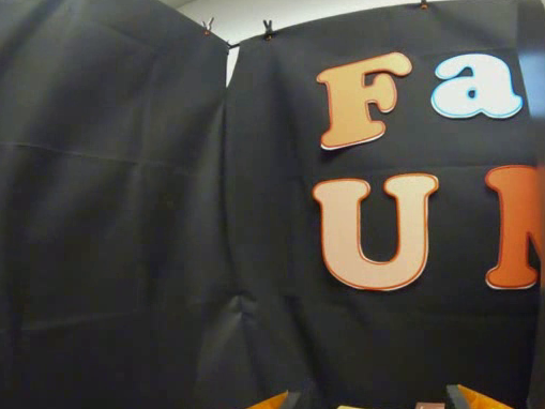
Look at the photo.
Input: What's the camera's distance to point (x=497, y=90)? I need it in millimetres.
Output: Roughly 681 mm from the viewpoint.
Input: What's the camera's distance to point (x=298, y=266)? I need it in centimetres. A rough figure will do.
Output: Looks like 93 cm.
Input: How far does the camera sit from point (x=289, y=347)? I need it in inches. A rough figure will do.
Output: 36 in.
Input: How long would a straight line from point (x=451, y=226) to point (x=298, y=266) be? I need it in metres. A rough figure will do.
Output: It's about 0.43 m.
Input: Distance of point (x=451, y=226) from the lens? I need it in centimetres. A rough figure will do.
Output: Point (x=451, y=226) sits about 71 cm away.
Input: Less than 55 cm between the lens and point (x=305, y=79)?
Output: No
